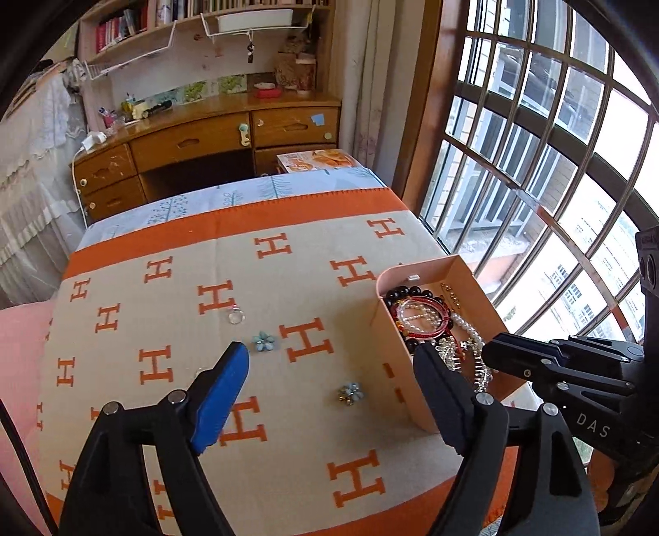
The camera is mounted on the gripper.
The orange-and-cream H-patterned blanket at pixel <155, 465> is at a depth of 15.1cm.
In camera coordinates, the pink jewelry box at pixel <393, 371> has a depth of 23.7cm.
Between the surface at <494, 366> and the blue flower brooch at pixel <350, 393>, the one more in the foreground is the surface at <494, 366>.
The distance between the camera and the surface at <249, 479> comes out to 16.3cm.
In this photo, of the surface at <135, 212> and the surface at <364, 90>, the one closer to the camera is the surface at <135, 212>.
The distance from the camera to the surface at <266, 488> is 15.9cm.
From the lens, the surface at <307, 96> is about 84.0cm away.
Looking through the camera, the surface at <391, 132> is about 81.7cm away.
